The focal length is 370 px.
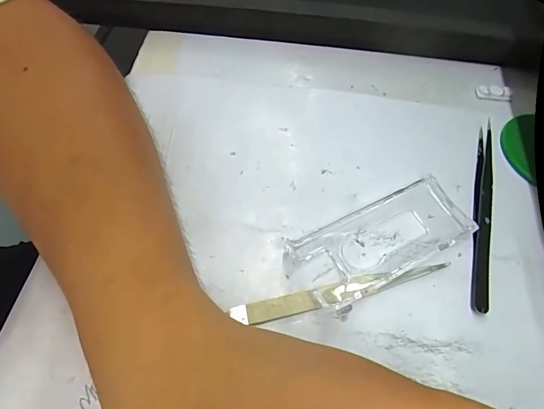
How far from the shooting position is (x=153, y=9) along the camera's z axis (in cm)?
27.8

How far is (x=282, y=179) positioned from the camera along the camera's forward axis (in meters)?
0.235

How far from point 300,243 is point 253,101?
11.1 cm

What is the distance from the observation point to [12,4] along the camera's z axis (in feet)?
0.659

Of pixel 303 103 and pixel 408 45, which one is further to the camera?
pixel 408 45

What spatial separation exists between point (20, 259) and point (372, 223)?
372 mm

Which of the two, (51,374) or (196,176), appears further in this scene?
(196,176)

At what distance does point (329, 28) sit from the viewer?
290 millimetres

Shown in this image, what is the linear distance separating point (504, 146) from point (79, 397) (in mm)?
294

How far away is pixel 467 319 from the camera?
20.1 cm

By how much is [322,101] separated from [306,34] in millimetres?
68

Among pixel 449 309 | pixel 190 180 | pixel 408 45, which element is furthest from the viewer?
pixel 408 45

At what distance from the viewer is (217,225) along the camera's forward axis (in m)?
0.221

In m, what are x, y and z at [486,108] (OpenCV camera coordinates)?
(0.163, -0.073, 0.283)

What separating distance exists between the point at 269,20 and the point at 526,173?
8.49 inches

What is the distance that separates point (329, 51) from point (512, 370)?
0.248 metres

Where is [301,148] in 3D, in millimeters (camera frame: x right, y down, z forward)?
(20, -38, 249)

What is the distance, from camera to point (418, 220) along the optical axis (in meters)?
0.226

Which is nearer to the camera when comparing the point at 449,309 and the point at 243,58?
the point at 449,309

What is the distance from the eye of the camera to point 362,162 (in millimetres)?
246

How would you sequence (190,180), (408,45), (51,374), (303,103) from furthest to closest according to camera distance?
(408,45) > (303,103) > (190,180) > (51,374)

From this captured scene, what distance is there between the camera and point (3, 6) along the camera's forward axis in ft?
0.646

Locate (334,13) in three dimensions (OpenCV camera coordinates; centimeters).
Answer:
(4.7, -14.6, 28.3)
